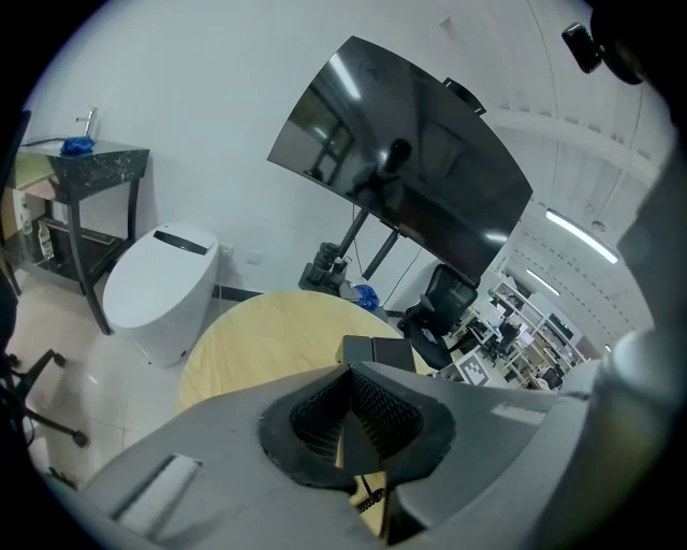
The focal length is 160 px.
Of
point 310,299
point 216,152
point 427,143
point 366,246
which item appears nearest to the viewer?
point 310,299

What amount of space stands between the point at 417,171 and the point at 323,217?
1.925 ft

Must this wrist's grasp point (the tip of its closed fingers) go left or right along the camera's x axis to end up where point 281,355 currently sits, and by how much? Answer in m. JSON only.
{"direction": "left", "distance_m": 0.111}

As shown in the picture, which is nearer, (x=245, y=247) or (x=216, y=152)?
(x=216, y=152)

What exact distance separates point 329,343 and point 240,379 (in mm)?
180

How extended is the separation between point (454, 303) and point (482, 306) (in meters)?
1.139

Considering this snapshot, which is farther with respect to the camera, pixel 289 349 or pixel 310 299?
pixel 310 299

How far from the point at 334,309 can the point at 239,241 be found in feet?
2.492

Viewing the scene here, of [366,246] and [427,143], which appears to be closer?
[427,143]

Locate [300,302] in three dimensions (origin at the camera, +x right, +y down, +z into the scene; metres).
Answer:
(-0.107, 0.063, 0.380)

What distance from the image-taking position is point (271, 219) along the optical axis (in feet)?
2.740

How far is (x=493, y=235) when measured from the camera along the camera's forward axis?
0.617 meters

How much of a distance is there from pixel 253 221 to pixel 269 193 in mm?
178

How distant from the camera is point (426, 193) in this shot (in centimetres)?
55.7

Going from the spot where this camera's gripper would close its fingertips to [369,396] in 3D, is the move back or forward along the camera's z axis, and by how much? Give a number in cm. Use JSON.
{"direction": "back", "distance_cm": 3.0}

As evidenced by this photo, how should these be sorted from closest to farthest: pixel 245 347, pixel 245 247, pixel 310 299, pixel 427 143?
1. pixel 245 347
2. pixel 310 299
3. pixel 427 143
4. pixel 245 247

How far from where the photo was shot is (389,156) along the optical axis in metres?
0.499

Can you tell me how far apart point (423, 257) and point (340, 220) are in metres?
1.061

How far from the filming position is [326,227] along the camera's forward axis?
3.251 feet

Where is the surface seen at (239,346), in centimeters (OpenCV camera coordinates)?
(-16.1, 10.8, 21.3)

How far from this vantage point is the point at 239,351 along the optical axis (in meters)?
0.206

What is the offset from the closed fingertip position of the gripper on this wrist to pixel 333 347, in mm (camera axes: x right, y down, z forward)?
(-31, 93, 205)

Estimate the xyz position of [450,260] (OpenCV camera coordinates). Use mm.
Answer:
(497, -74, 680)

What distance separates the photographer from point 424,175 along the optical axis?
0.525 metres

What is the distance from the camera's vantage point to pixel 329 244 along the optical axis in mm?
601

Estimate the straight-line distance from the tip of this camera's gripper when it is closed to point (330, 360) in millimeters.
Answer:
206

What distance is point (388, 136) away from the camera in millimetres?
466
